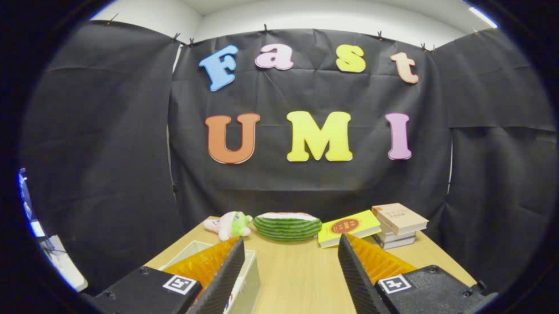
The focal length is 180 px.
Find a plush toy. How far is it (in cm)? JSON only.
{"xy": [229, 224], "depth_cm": 73.1}
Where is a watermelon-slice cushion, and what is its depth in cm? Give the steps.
Location: (287, 226)
Edges: (254, 227), (321, 227)
Span in the image = 321 - 254 = 67 px
Physical span ≈ 29.0 cm
Depth = focal length × physical span / span in the image = 180 × 29.0 / 67 = 77.9 cm
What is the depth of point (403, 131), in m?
0.954
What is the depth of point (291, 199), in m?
1.004
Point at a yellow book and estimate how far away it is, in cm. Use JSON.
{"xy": [348, 226], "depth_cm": 74.2}
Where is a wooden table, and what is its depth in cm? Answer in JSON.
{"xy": [300, 300], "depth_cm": 37.9}
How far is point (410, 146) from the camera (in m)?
0.958
